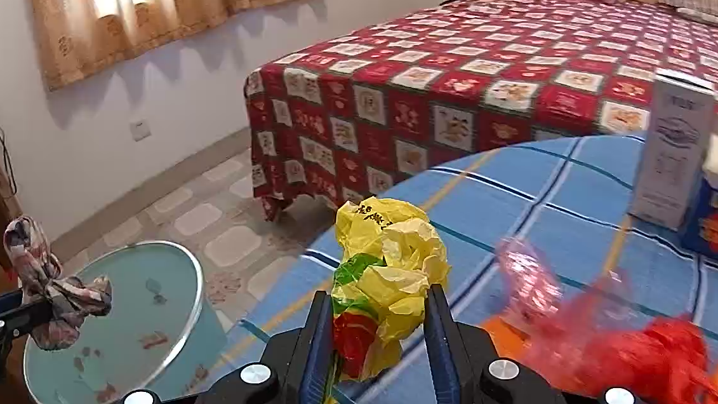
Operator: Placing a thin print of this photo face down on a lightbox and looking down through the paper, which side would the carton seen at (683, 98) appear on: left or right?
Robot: left
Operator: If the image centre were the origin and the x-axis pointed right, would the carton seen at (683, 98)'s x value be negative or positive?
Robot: positive
